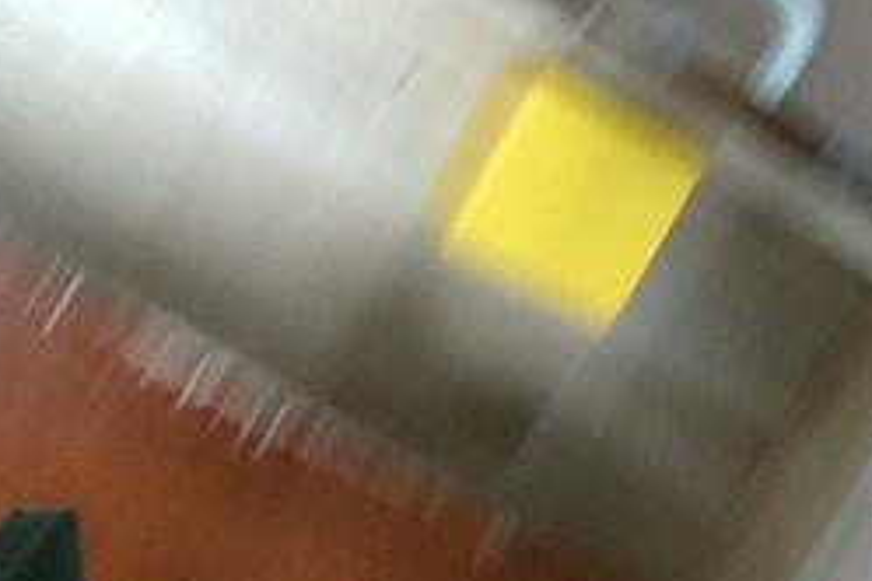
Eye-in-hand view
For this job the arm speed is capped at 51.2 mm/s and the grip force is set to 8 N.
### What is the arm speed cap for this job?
The arm speed is capped at 51.2 mm/s.

### The yellow block at pixel (576, 201) — how wide is it in reality?
approximately 58 mm

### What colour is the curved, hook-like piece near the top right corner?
It is a pale bluish grey.

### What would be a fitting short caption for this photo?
Blurry yellow block on grey

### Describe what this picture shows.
A motion-blurred, tilted view shows a yellow block-like object against a grey-beige surface, with a rust-red area edged by whitish streaks at the lower left.

